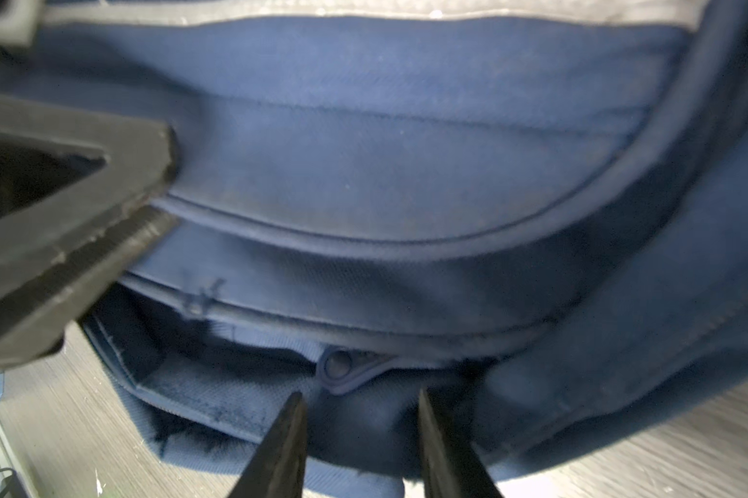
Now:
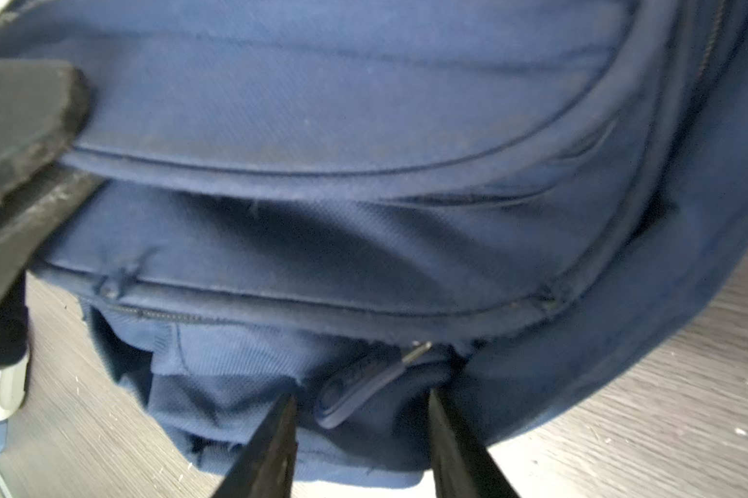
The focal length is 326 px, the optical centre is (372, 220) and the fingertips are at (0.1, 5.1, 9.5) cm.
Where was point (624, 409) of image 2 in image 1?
[696, 454]
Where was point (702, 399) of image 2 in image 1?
out of view
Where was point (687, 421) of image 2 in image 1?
out of view
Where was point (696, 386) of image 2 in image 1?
out of view
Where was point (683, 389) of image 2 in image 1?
out of view
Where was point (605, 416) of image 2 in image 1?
[668, 459]
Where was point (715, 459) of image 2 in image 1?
out of view
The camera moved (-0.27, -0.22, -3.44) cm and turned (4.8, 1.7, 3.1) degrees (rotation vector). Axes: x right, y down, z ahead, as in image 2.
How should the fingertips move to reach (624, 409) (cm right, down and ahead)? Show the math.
In image 1: (696, 454)
Lens distortion: small
Without the rotation = (696, 454) rotated by (-4.8, -1.7, -3.1) degrees = (710, 471)
Disparity in x = 710 - 624 = 86 px
Pixels from centre = 710 - 372 = 338 px
Depth = (focal length * move right - pixels from centre * move ahead) / disparity = (326 * (-0.27) - 338 * (-3.44)) / 86 = (-88.02 - (-1162.72)) / 86 = 1074.7 / 86 = 12.5 cm
Right of the camera ~ 9.7 cm
Down from the camera ~ 6.9 cm
Offset = (right, down, depth) - fingertips = (9.7, 6.9, 12.5) - (0.1, 5.1, 9.5) = (9.6, 1.8, 3.0) cm
Would closing now pinch that exact spot? no
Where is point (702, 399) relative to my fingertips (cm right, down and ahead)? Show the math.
In image 1: out of view, so can't triangulate
Estimated depth ~ 11.8 cm
Right of the camera ~ 12.0 cm
Down from the camera ~ 6.1 cm
Offset = (right, down, depth) - fingertips = (12.0, 6.1, 11.8) - (0.1, 5.1, 9.5) = (11.9, 1.0, 2.3) cm
Would closing now pinch that exact spot? no
